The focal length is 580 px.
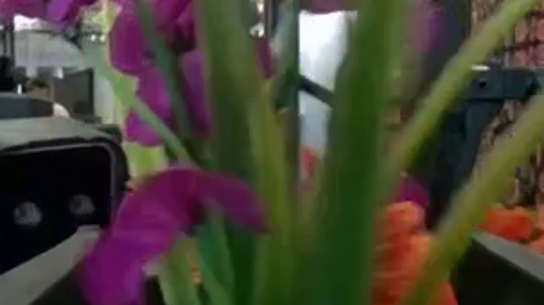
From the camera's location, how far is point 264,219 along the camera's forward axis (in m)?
0.094

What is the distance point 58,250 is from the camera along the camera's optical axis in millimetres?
91

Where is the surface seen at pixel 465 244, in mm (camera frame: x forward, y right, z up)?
(104, 34, -16)

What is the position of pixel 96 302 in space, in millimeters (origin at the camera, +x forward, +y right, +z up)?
(93, -29, -24)

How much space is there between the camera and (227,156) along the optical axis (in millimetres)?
93

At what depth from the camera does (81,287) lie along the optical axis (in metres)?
0.088

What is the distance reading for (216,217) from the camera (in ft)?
0.320

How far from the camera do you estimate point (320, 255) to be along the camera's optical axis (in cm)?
9.1

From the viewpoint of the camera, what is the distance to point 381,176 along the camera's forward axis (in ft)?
0.289

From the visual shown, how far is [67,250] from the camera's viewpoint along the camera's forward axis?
0.091 metres

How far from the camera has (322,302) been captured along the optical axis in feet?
0.303

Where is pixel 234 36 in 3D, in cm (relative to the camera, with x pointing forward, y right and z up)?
(9.0, -0.6, 1.8)
